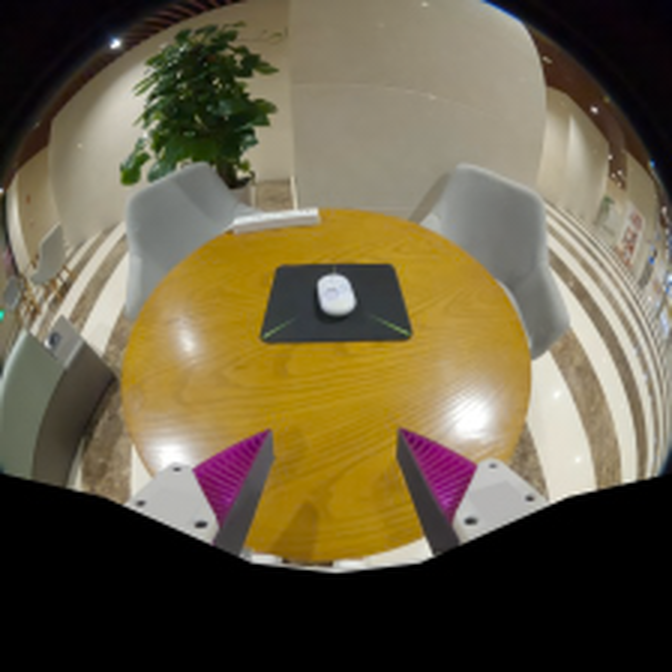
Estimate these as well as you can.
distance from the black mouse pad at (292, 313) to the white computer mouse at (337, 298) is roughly 8 centimeters
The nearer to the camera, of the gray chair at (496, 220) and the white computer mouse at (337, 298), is the white computer mouse.
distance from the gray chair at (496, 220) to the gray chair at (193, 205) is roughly 141 centimeters
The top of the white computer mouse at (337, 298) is 3 centimeters above the table.
